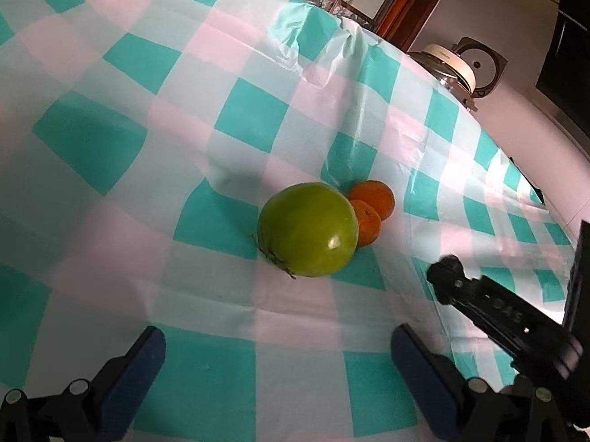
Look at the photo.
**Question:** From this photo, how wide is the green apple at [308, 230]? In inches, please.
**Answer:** ~2.4 in

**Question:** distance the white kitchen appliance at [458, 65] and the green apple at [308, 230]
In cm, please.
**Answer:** ~97.3 cm

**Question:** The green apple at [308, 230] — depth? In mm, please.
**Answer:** ~147 mm

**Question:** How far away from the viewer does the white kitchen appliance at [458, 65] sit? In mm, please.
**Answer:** ~612 mm

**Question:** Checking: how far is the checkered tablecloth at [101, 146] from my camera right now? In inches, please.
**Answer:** ~4.3 in

